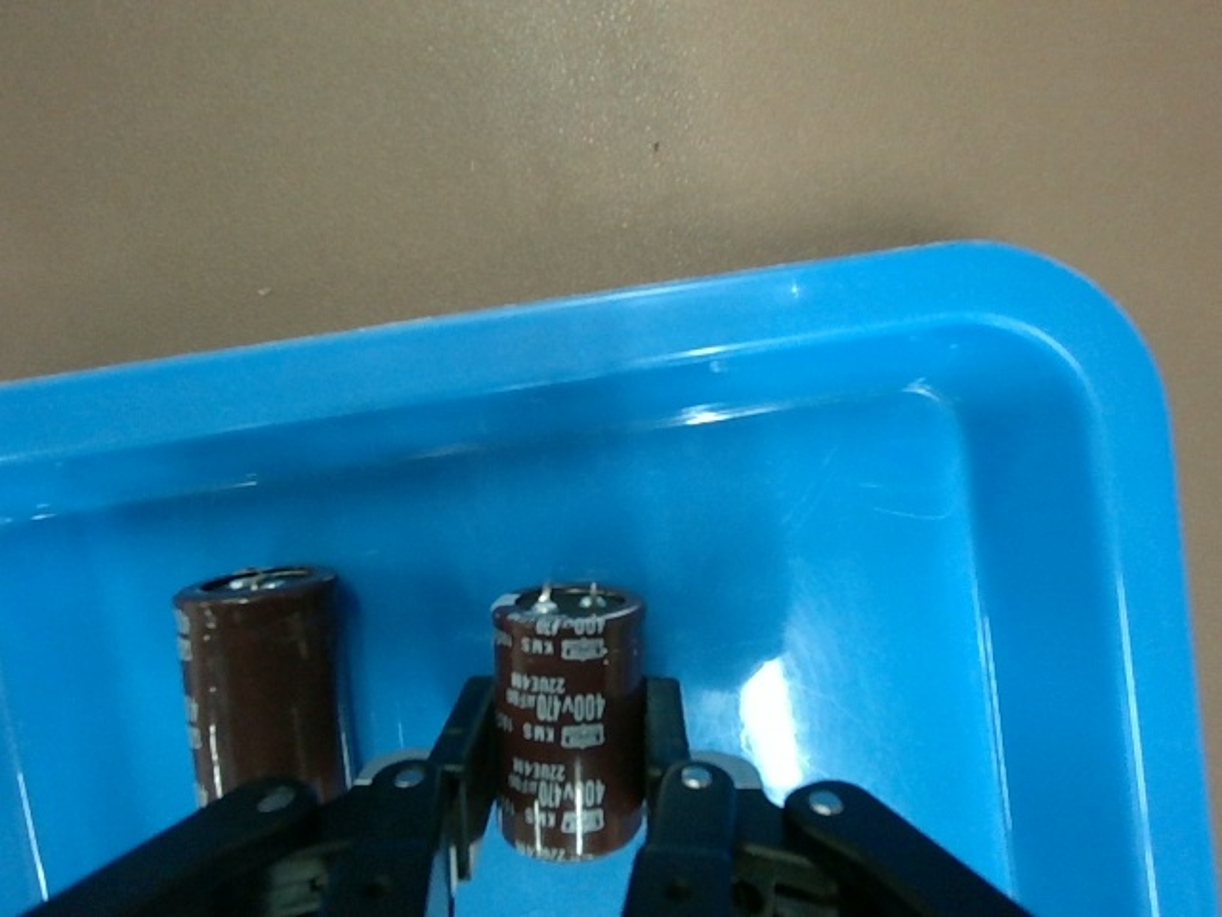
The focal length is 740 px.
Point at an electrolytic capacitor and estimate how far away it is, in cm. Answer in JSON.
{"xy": [569, 719], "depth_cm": 13.2}
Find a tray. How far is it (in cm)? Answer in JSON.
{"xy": [1070, 572], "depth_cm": 14.3}
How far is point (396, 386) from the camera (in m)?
0.128
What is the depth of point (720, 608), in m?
0.162
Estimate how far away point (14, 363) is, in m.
0.159
